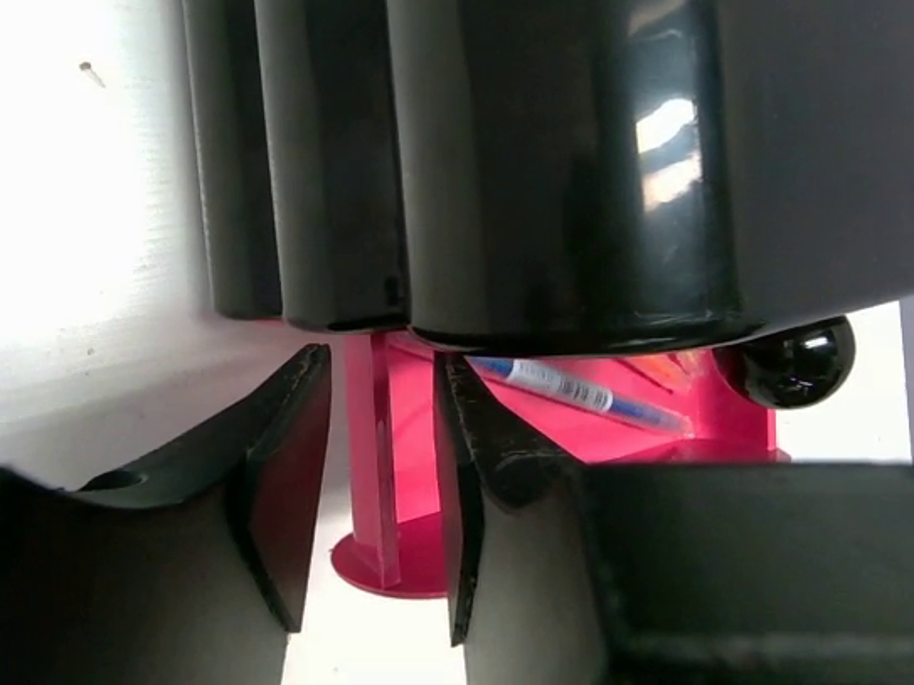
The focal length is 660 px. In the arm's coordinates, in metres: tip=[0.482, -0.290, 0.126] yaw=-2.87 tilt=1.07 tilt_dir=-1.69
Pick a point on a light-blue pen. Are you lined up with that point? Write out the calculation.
Light-blue pen: at (526, 374)
Where the gripper would land if it went straight down: (369, 360)
Gap right in the picture: about 0.072 m
Gap up in the picture: about -0.007 m
Picture right, in the arm's axes = (cos(yaw), sin(yaw)) = (cos(-2.87), sin(-2.87)) = (-0.963, -0.268)
Picture up, in the arm's axes = (-sin(yaw), cos(yaw)) = (0.268, -0.963)
Move = gap right * picture right + gap up * picture up = 0.072 * (-0.963, -0.268) + (-0.007) * (0.268, -0.963) = (-0.071, -0.013) m
New position = tip + move = (0.482, -0.290) + (-0.071, -0.013) = (0.411, -0.303) m
Length of the move = sqrt((-0.071)^2 + (-0.013)^2) = 0.072 m
Lined up (within 0.02 m)? 0.072 >= 0.02, so no
